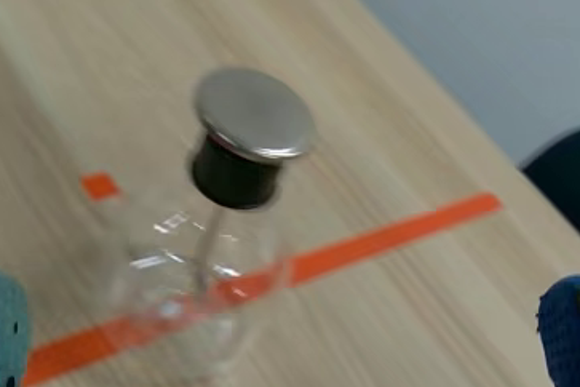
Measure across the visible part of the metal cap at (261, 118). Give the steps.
Real size: about 5.0 cm
Opposite edges: (199, 88), (312, 144)
Apparent size = sqrt((312 - 199)^2 + (144 - 88)^2) = 126 px
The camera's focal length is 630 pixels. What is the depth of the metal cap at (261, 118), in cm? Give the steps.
Distance from the camera = focal length * real size / apparent size = 630 * 5.0 / 126 = 25.0 cm
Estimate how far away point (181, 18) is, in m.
0.53
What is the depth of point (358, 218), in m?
0.46
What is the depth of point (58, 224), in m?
0.36
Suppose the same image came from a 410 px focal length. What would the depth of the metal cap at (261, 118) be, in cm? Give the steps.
Distance from the camera = focal length * real size / apparent size = 410 * 5.0 / 126 = 16.3 cm
